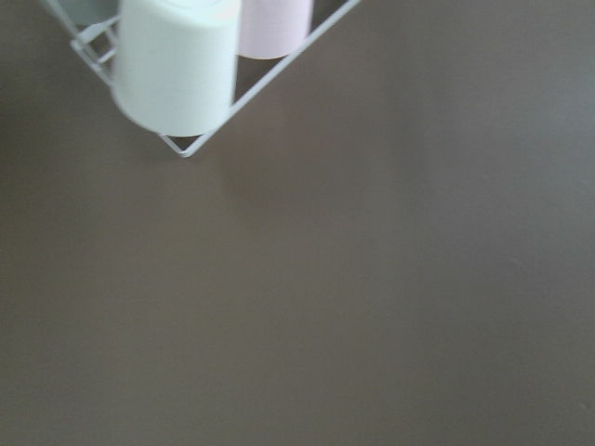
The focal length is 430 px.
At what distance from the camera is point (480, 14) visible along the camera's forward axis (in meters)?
0.430

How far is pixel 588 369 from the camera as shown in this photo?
391 millimetres

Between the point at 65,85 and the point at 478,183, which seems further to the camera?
the point at 478,183

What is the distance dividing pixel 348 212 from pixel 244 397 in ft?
0.568

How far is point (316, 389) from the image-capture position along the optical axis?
0.348 metres

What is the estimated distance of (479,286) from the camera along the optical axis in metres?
0.386

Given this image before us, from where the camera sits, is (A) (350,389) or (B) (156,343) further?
(A) (350,389)

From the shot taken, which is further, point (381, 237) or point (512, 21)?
point (512, 21)

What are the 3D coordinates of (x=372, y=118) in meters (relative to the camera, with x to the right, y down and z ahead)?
(0.068, -0.098, 0.395)

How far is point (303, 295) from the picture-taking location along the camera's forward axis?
35.8cm

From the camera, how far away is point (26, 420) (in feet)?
0.990

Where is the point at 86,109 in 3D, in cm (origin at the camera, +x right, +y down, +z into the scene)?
(-16.9, -9.3, 34.5)

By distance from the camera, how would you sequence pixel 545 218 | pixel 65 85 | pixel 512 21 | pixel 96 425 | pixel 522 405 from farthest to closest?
1. pixel 512 21
2. pixel 545 218
3. pixel 522 405
4. pixel 65 85
5. pixel 96 425

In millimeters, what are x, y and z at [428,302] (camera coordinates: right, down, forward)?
(113, 67, 376)

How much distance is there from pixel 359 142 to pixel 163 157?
0.170m

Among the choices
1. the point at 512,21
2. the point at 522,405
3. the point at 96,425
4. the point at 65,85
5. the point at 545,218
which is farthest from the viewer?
the point at 512,21

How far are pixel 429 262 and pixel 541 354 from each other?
13.1 centimetres

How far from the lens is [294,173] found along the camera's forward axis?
0.373m

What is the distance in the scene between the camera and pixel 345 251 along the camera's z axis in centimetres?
37.1

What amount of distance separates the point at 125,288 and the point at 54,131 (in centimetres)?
13.5

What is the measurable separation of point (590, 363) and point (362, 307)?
0.222m

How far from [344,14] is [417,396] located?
0.348m

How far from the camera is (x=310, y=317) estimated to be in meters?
0.356
